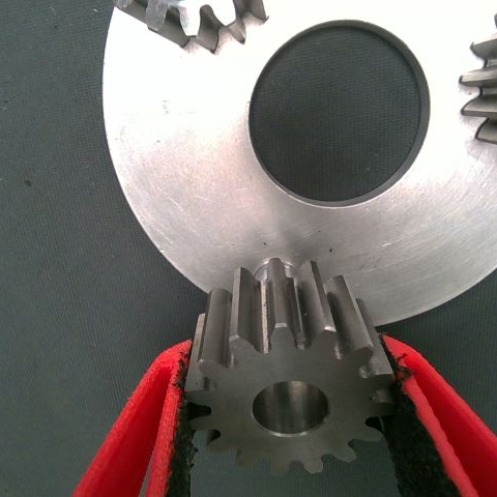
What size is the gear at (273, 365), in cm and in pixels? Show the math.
True span ≈ 4.0 cm
Endpoints: (189, 362), (391, 370)
Span in pixels = √((391 − 189)² + (370 − 362)²) = 202 px
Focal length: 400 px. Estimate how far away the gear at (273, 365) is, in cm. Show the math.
Depth = focal length × true span ÷ span in pixels = 400 × 4.0 ÷ 202 = 7.9 cm
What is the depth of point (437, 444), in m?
0.06
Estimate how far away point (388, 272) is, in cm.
12.8
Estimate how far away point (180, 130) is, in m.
0.12
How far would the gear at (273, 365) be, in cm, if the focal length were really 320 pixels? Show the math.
Depth = focal length × true span ÷ span in pixels = 320 × 4.0 ÷ 202 = 6.3 cm
